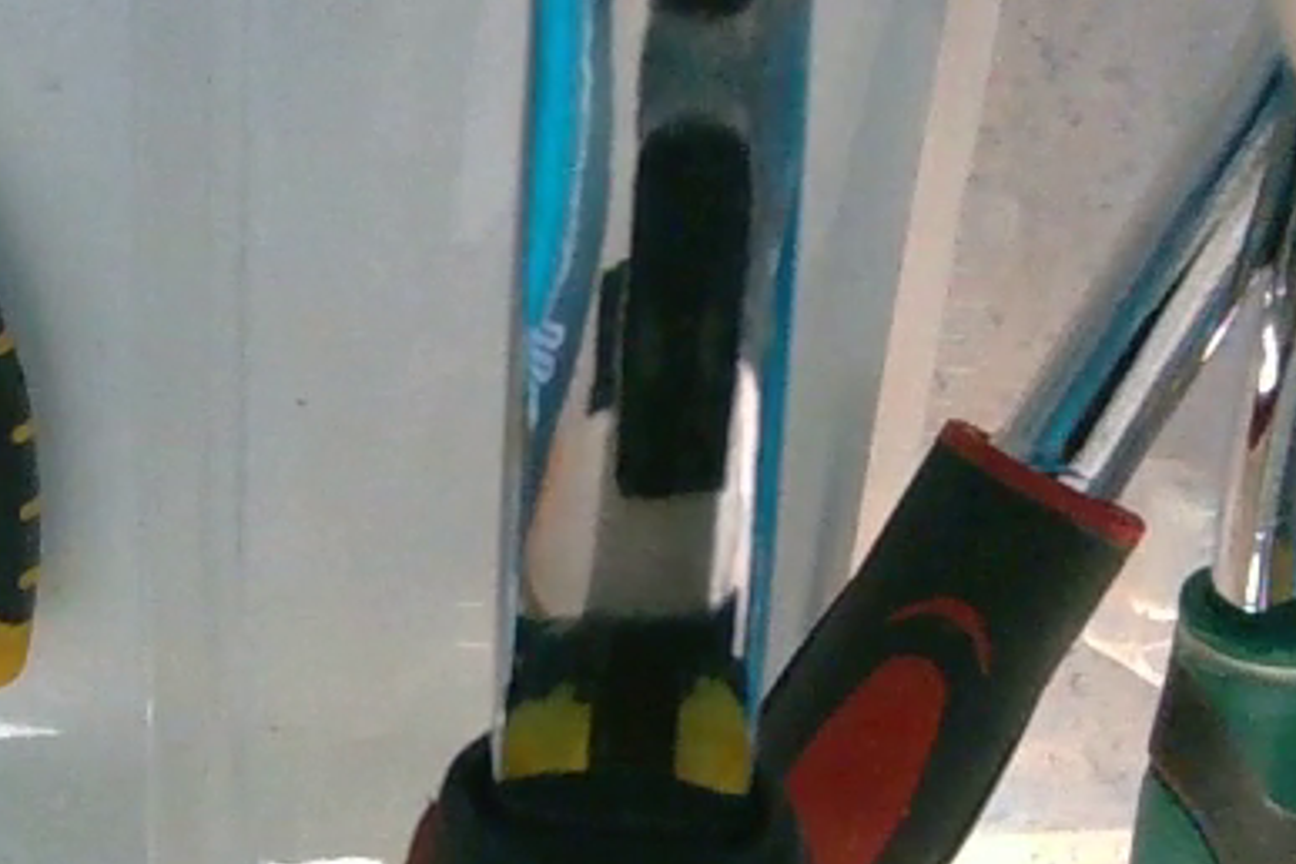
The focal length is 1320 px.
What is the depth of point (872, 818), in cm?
10.5
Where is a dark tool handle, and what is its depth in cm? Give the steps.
Location: (902, 704)
Endpoints: (825, 618), (1019, 731)
Apparent span = √((1019 − 825)² + (731 − 618)²) = 225 px
Actual span ≈ 1.8 cm
Distance = focal length × actual span ÷ apparent span = 1320 × 1.8 ÷ 225 = 10.6 cm
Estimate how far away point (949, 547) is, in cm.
10.2
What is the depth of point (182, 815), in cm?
19.1
